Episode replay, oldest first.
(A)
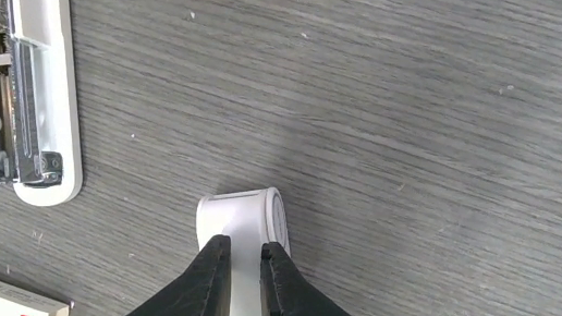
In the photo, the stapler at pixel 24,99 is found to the left of the gripper.
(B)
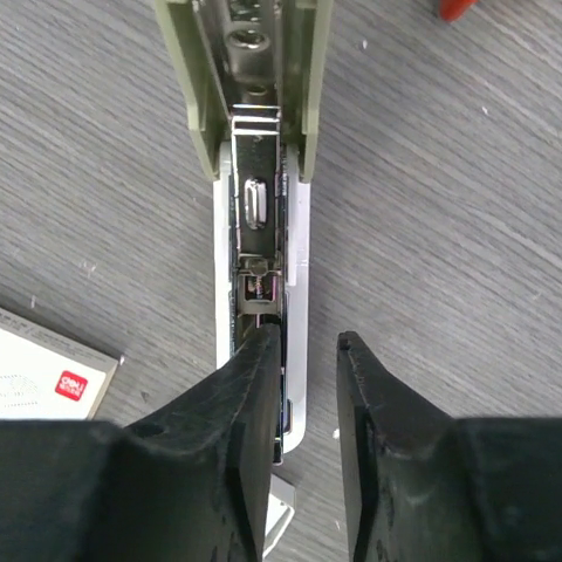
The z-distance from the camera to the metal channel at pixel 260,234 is 134 mm.
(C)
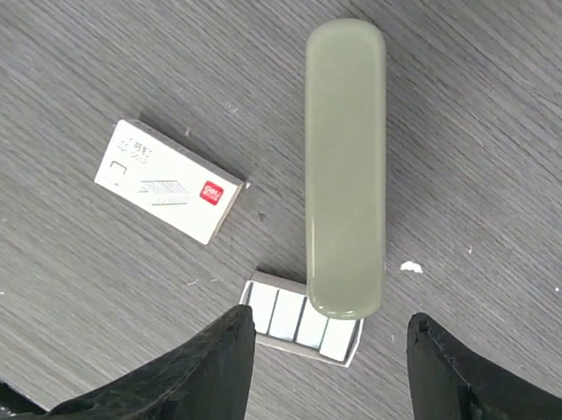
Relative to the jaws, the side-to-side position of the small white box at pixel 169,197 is 68 mm left.
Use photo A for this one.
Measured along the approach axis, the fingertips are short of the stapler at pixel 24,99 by 58 mm.
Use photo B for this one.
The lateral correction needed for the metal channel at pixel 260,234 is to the left.
